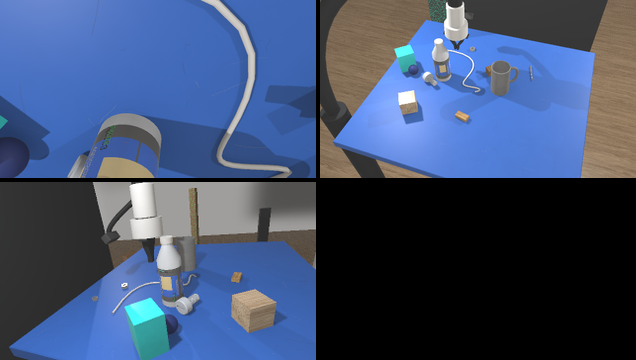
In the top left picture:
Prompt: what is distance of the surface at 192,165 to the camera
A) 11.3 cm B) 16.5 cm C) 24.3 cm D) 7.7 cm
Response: C)

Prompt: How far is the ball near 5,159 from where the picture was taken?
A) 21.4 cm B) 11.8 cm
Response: A)

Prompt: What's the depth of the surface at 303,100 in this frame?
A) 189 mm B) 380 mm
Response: A)

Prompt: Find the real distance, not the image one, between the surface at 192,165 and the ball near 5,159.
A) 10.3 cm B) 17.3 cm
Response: B)

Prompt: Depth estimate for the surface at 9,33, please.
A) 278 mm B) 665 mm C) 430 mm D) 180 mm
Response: D)

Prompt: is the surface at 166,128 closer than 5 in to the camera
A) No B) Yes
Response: A)

